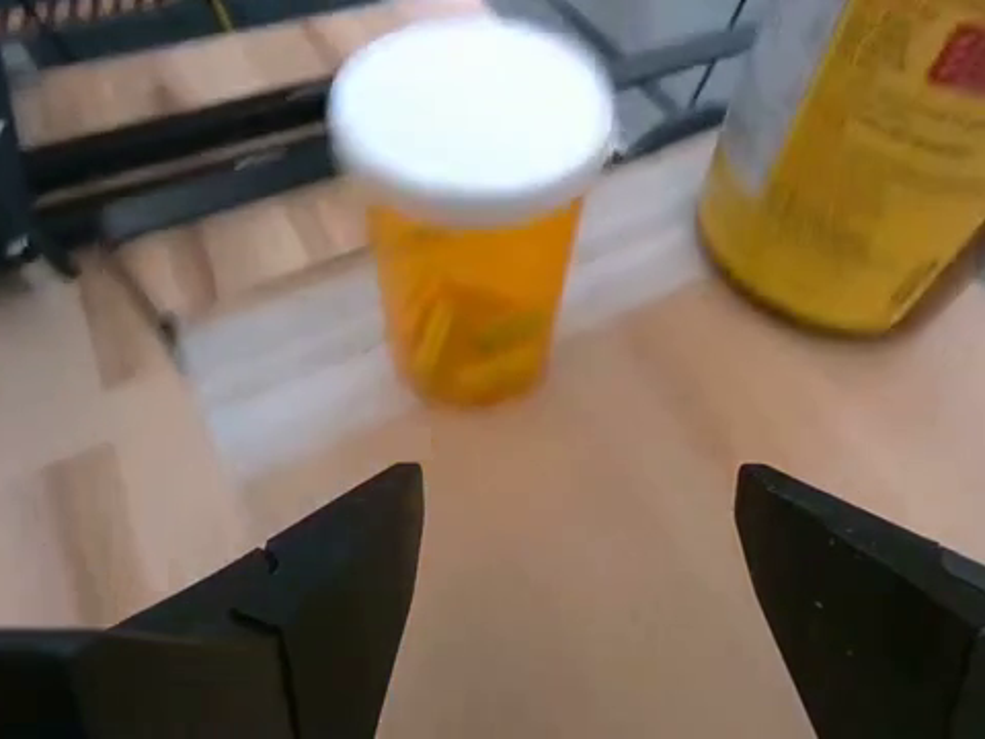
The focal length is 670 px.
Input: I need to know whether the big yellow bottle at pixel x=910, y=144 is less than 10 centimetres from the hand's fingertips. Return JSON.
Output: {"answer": true}
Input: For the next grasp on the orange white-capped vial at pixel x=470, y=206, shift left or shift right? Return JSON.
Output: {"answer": "left"}
